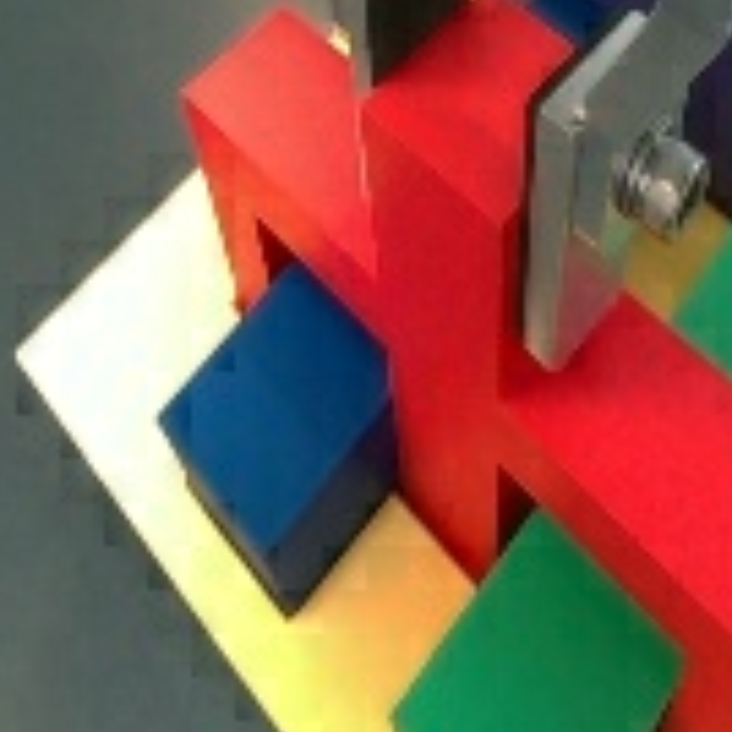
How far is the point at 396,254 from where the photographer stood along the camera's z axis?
16.0cm

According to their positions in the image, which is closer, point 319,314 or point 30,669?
point 319,314

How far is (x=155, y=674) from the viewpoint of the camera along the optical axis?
251 mm

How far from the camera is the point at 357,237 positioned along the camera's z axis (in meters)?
0.177

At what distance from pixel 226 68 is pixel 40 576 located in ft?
0.453

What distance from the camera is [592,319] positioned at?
14.2 centimetres

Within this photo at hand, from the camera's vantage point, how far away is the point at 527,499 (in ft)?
0.616

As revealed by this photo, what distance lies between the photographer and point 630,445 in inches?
5.85

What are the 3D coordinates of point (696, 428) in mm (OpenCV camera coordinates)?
(59, 8, 148)

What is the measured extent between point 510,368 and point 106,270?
13.4cm

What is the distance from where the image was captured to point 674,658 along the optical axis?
0.146 meters

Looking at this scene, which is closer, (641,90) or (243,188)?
(641,90)

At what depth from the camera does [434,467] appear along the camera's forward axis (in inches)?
7.54

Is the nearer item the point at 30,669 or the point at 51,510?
the point at 30,669

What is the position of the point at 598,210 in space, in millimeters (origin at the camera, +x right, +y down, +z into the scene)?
(33, -17, 119)

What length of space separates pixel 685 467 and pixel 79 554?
0.194m

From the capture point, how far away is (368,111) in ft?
0.472

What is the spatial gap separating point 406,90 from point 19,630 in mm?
189

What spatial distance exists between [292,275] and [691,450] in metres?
0.096

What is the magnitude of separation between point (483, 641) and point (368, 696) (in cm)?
3.8

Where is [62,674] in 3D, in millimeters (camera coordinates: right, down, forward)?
(-89, 68, 256)

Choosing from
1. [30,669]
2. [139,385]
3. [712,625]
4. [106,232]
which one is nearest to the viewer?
[712,625]

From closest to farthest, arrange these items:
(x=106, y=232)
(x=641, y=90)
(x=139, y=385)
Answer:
(x=641, y=90), (x=139, y=385), (x=106, y=232)
